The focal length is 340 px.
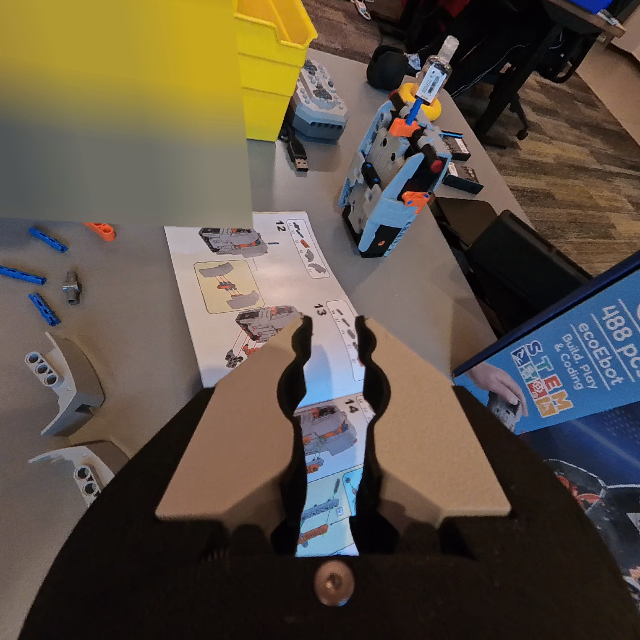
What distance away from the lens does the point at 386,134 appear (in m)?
0.266

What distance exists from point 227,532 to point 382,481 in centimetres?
3.2

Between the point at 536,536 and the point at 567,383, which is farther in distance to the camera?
the point at 567,383

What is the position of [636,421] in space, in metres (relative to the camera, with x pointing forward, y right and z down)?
(0.160, 0.164, 0.052)

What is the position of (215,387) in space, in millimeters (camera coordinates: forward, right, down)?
(97, -29, 20)

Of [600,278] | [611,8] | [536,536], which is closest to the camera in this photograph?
[536,536]

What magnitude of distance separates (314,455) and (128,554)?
166mm

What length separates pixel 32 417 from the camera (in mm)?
189

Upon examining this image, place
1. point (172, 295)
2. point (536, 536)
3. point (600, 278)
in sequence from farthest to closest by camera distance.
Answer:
point (172, 295)
point (600, 278)
point (536, 536)

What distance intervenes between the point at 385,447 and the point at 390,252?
11.13 inches

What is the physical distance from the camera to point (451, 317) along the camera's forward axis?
328mm

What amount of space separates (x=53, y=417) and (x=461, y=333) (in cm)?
31.4

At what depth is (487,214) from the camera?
1.454ft

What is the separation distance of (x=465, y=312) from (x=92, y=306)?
314 millimetres

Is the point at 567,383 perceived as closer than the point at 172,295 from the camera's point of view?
Yes

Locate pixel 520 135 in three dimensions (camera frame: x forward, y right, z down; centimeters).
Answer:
(242.7, 143.6, -129.3)

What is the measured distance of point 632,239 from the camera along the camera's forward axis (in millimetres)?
2304

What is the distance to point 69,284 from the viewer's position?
0.224m

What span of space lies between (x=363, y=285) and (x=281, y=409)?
0.239m

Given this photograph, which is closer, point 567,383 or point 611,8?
point 567,383

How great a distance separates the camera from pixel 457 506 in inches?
2.36

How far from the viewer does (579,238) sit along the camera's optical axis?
6.728 feet

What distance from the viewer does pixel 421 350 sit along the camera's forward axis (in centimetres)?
29.5
